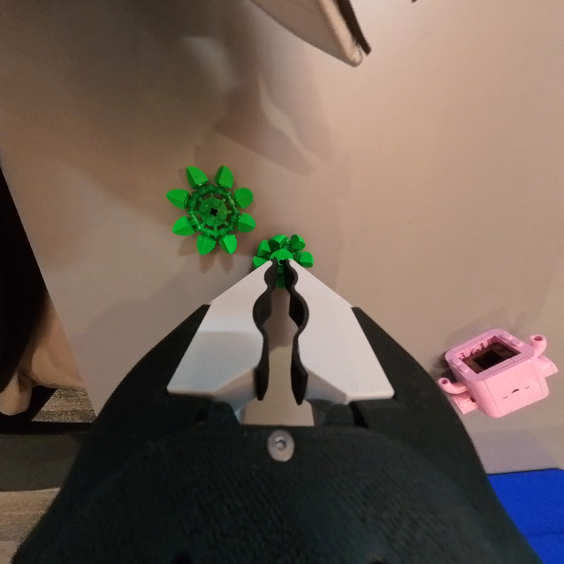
What depth does the camera see the surface at (x=508, y=221) at?
The range from the camera to the surface at (x=508, y=221) is 163 mm.
By what amount is the surface at (x=102, y=340) deeper than the surface at (x=26, y=185)?
From the camera, the surface at (x=102, y=340) is more distant than the surface at (x=26, y=185) by 40 mm.
In terms of depth, which comes first from the camera: the surface at (x=195, y=85) or the surface at (x=150, y=221)?
Between the surface at (x=150, y=221) and the surface at (x=195, y=85), the nearer to the camera turns out to be the surface at (x=195, y=85).
Estimate the distance between the camera and the surface at (x=89, y=459).
The picture puts the surface at (x=89, y=459) at a depth of 51 mm.
Let me know the depth of the surface at (x=453, y=160).
The depth at the surface at (x=453, y=160) is 149 mm.
